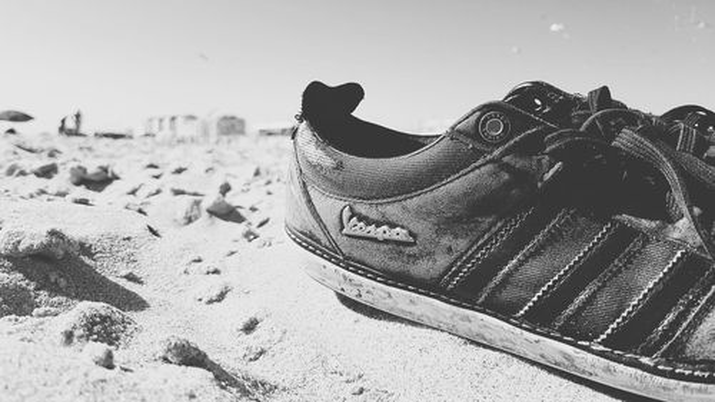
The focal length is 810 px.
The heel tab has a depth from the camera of 38.8cm.
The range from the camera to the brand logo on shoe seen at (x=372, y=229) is 34.8cm.
